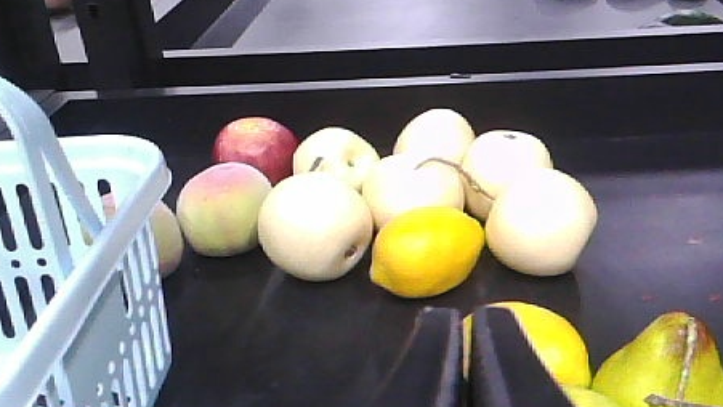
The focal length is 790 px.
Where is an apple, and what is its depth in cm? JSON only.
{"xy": [315, 226], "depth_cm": 58.5}
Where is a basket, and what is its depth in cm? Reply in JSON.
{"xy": [58, 322], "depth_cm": 33.1}
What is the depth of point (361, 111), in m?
0.822
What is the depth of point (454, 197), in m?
0.638
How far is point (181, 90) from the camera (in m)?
0.827
